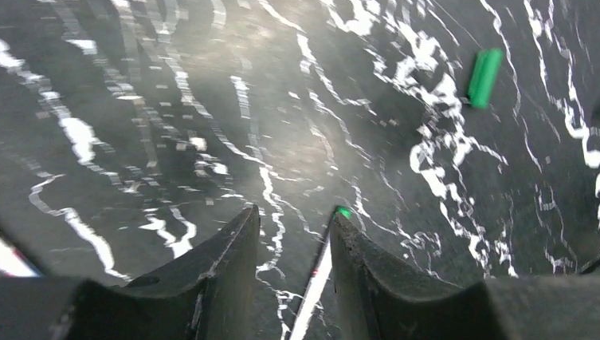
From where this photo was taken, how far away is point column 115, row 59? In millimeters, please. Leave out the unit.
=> 198
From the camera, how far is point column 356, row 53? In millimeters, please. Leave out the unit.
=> 232
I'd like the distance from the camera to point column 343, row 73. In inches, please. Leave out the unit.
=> 9.2
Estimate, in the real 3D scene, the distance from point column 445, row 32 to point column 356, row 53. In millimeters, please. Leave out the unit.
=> 69
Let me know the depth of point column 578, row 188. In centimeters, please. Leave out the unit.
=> 31.2
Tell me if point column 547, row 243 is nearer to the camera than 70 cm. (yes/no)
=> yes
